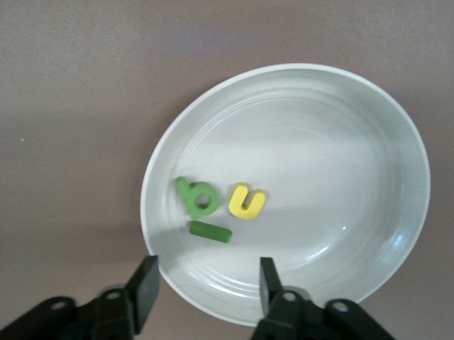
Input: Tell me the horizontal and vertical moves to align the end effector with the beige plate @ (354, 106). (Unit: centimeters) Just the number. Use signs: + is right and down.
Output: (9.3, -10.0)
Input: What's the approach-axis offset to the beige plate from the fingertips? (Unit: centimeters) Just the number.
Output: 2.5
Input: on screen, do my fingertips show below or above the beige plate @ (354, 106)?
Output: below
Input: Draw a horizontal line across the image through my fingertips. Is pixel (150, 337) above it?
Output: no
